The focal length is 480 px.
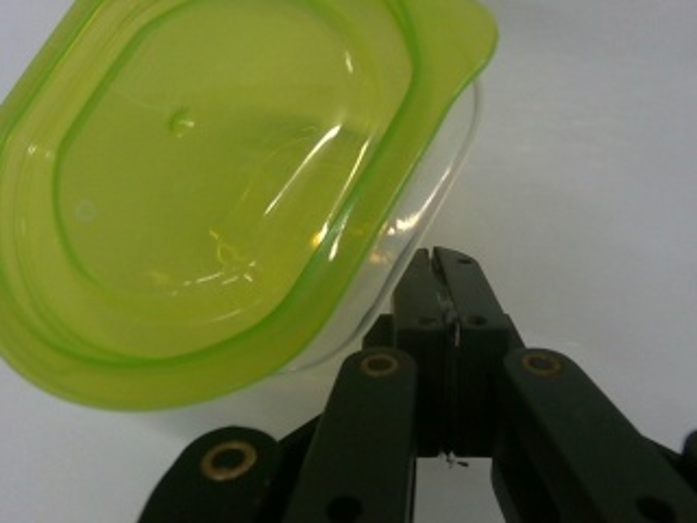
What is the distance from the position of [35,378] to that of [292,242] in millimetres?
92

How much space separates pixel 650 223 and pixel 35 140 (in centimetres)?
20.5

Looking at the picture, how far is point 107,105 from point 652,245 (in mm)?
183

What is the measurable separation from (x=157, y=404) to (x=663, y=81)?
0.181 meters

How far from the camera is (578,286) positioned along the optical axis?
0.424 feet

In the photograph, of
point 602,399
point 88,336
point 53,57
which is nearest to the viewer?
point 602,399

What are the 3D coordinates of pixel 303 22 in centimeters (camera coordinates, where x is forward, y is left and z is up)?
(16.4, 1.5, 8.2)

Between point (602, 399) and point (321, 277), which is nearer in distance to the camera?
point (602, 399)

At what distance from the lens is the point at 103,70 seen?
17.5 cm

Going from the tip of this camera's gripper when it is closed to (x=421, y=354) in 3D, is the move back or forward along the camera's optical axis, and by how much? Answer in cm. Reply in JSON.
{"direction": "back", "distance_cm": 3.3}

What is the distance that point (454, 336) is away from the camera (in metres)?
0.078

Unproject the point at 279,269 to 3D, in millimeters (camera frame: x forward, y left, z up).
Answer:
(142, 20, -2)

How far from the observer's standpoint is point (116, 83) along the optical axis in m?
0.174

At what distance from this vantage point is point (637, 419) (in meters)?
0.118

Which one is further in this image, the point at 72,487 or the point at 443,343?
the point at 72,487

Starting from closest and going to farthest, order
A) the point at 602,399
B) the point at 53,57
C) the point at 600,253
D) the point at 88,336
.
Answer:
the point at 602,399 < the point at 600,253 < the point at 88,336 < the point at 53,57

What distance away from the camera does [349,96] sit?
0.502ft

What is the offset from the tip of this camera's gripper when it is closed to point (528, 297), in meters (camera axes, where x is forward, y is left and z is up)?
(0.021, -0.033, -0.004)

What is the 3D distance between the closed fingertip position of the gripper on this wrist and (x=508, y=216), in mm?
45

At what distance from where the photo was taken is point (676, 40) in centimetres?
13.8

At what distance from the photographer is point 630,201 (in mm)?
131

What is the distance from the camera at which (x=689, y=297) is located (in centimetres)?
12.1

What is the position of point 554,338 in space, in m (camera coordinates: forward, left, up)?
(0.128, -0.058, -0.022)

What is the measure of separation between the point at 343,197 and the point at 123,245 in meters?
0.074

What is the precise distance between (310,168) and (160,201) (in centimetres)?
5.1

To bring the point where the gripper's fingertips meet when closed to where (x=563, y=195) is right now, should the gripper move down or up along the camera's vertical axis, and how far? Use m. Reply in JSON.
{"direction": "up", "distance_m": 0.026}

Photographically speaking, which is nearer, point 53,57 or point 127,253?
point 127,253
